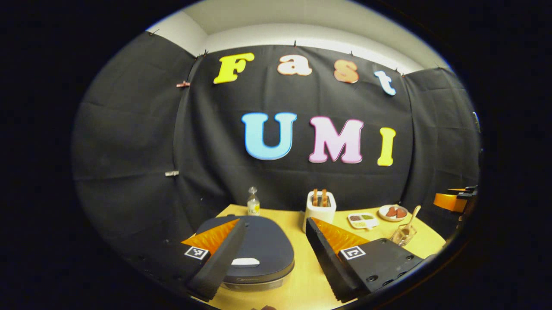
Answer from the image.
How do point 219,244 and point 363,106 compare, which is closer to the camera? point 219,244
How far back from the lens is point 329,128? 0.755 m
How far is point 208,194 from where the picture was taken? 0.855 m
Camera-to-point 349,213 range? 0.651 m
